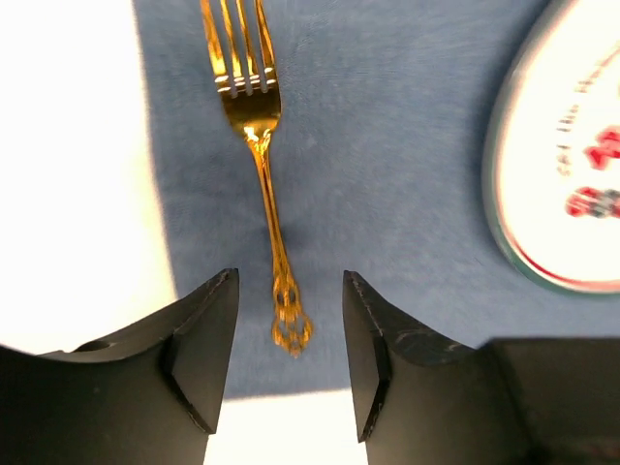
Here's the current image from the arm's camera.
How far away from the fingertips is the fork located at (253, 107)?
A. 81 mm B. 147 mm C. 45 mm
A
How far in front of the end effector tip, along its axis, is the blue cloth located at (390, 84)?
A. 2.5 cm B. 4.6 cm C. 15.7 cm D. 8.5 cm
D
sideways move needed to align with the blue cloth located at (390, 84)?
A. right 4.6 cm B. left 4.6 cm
A
